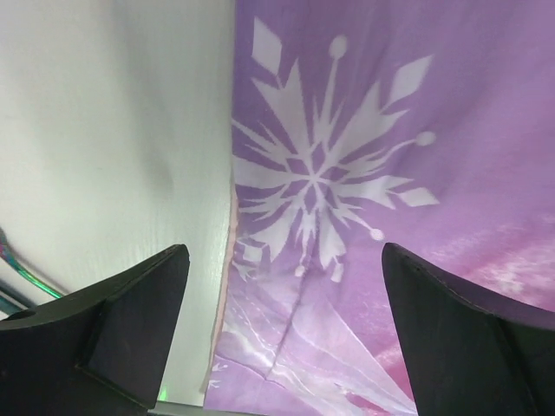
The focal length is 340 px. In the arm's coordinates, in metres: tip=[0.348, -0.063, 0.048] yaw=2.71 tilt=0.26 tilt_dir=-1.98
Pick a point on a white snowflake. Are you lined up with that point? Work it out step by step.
White snowflake: pixel (320, 173)
Spot straight below the gripper: (284, 217)
Gap right in the picture ≈ 0.016 m
Gap up in the picture ≈ 0.024 m
Picture right, in the arm's axes = (cos(yaw), sin(yaw)) = (cos(2.71), sin(2.71)) = (-0.908, 0.418)
Picture up, in the arm's axes = (-sin(yaw), cos(yaw)) = (-0.418, -0.908)
Move = gap right × picture right + gap up × picture up = 0.016 × (-0.908, 0.418) + 0.024 × (-0.418, -0.908) = (-0.025, -0.015) m
Target = tip + move = (0.348, -0.063) + (-0.025, -0.015) = (0.323, -0.078) m
Length of the move = √((-0.025)² + (-0.015)²) = 0.029 m
Lined up (within 0.02 m)? 0.029 ≥ 0.02, so no
